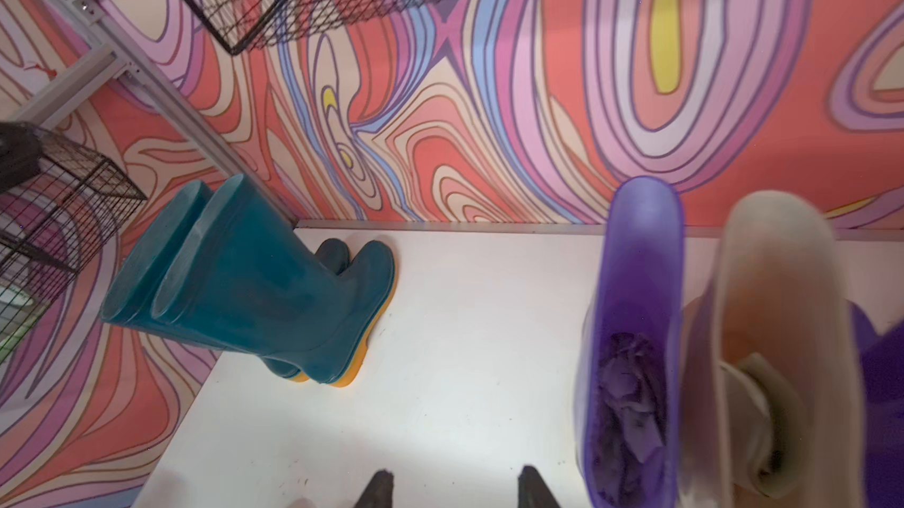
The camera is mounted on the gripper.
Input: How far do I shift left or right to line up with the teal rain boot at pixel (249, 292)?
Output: Roughly 23.2 centimetres to the left for the teal rain boot at pixel (249, 292).
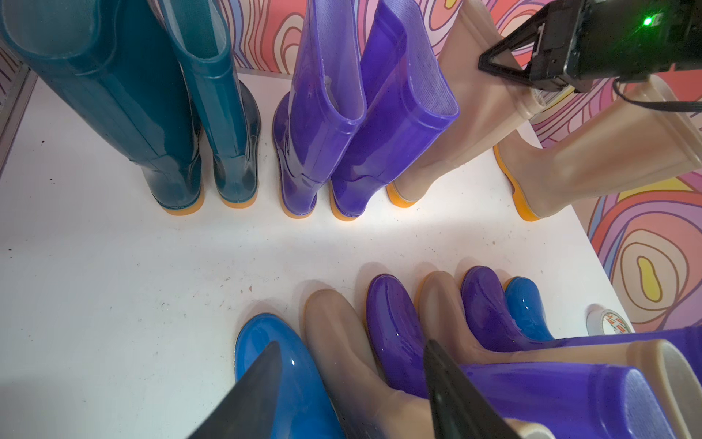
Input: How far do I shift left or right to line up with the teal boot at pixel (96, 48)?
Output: Roughly 14.6 centimetres to the left for the teal boot at pixel (96, 48).
